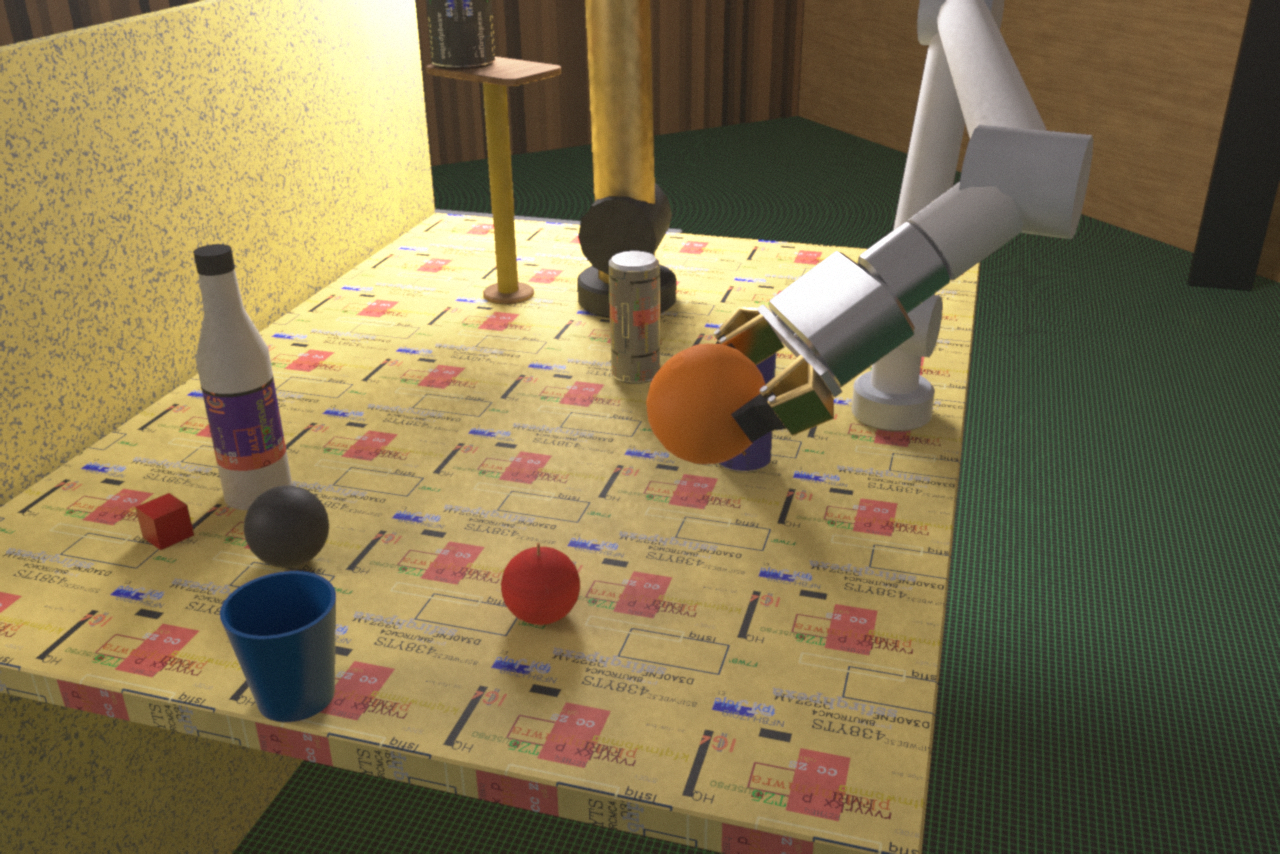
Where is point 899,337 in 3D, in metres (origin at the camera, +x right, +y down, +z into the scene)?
(0.152, -0.053, 0.678)

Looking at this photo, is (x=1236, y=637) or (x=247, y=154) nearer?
(x=247, y=154)

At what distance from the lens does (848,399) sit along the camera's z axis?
120.6 cm

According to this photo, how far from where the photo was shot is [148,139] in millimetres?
1166

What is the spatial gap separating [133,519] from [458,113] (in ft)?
11.822

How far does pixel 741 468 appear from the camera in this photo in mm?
1065

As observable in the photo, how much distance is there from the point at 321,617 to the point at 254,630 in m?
0.073

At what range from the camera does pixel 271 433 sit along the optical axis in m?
1.005

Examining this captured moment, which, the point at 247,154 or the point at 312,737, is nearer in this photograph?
the point at 312,737

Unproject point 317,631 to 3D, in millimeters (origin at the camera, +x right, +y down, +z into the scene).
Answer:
(-210, 133, 752)

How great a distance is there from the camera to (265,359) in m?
0.982

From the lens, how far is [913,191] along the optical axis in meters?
1.092

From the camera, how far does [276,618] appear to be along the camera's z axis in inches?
31.70

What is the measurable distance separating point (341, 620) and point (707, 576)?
0.287m

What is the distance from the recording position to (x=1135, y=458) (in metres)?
2.357

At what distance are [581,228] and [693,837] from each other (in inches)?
32.39

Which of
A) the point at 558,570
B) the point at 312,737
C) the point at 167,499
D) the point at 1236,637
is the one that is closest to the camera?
the point at 312,737
